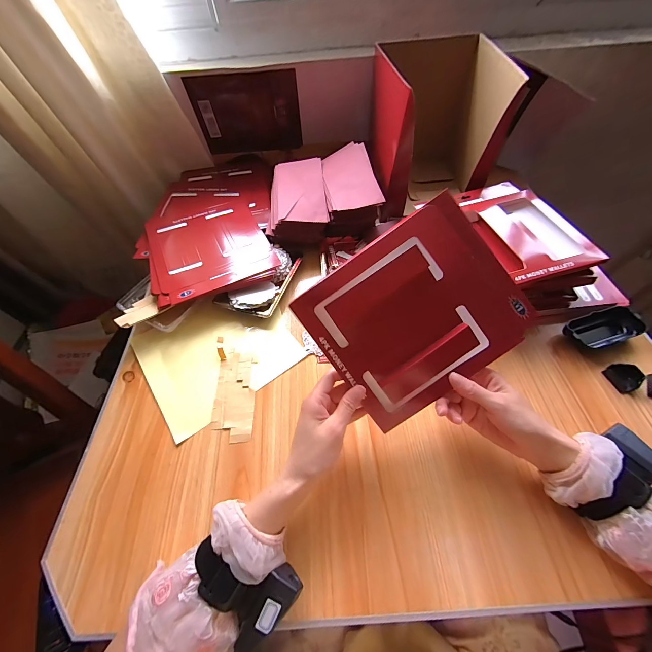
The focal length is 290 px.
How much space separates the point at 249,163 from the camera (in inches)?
28.76

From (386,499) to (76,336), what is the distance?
1129 mm

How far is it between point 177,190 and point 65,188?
0.246 metres

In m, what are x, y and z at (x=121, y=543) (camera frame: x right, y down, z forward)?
(-0.238, 0.253, 0.334)

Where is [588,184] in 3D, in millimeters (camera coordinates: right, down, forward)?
(1020, -548, 1114)

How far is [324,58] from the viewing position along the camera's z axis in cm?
61.9

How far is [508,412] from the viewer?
314 mm

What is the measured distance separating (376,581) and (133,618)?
8.96 inches

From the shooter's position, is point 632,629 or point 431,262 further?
point 632,629

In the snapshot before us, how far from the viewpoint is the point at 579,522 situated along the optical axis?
0.319 meters

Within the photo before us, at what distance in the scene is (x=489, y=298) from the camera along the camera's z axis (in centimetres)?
33.7

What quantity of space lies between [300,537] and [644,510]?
34.5 centimetres

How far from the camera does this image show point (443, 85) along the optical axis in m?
0.642

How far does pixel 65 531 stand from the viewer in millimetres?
344

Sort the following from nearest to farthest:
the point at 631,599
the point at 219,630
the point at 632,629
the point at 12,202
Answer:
the point at 219,630, the point at 631,599, the point at 632,629, the point at 12,202

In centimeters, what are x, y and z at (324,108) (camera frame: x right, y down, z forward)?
(-0.4, -50.5, 66.6)

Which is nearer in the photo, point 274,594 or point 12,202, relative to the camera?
point 274,594

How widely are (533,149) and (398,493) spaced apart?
824 millimetres

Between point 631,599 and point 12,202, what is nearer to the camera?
point 631,599

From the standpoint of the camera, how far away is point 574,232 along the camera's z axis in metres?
0.446

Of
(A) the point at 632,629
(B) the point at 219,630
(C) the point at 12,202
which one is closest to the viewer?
(B) the point at 219,630

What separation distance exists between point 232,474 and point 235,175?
2.192ft

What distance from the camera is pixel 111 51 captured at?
1.733 feet
